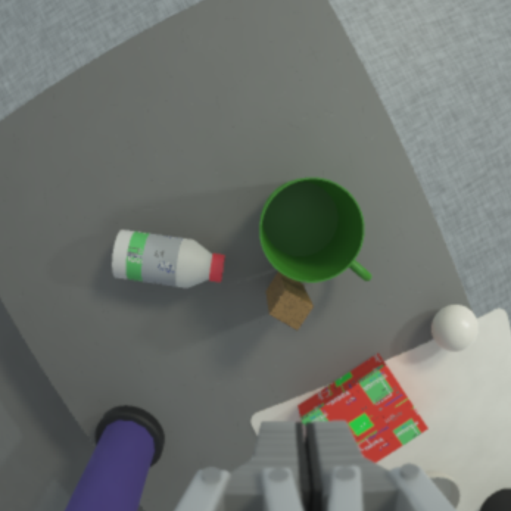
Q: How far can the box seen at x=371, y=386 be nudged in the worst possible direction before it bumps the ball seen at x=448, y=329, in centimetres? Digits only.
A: 6.4
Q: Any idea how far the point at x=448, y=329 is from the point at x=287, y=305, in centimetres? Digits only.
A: 19.7
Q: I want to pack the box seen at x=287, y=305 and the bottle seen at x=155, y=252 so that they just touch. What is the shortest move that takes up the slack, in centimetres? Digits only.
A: 5.2
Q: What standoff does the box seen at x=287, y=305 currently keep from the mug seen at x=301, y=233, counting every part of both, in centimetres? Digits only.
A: 1.5
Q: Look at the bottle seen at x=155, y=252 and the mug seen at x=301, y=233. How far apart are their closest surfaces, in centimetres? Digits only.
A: 4.6
